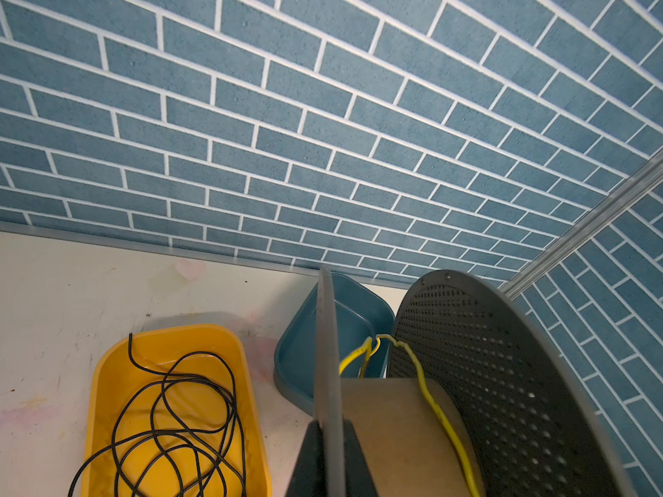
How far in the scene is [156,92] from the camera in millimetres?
386

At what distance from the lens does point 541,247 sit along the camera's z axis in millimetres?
732

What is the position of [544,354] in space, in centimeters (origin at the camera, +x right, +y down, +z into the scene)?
(6.1, 2.9, 7.9)

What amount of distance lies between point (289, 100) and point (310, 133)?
0.175 feet

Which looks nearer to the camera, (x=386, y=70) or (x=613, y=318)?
(x=386, y=70)

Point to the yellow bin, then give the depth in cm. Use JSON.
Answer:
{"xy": [181, 348], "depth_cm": 38.9}

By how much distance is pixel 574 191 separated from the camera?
0.617 metres

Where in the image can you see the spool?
(393,430)

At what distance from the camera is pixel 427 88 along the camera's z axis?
1.420 ft

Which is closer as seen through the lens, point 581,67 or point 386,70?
point 386,70

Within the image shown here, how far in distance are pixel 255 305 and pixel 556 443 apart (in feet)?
1.592

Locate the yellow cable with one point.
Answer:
(441, 415)

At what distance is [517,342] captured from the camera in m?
0.089

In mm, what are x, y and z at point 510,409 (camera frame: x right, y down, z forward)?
(60, 50, 89)

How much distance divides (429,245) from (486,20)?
1.264 feet

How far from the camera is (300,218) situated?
557mm

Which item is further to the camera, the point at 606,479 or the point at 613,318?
the point at 613,318

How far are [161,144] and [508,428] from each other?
1.664 ft

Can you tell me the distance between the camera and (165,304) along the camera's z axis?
0.451 metres

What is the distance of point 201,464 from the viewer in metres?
0.322
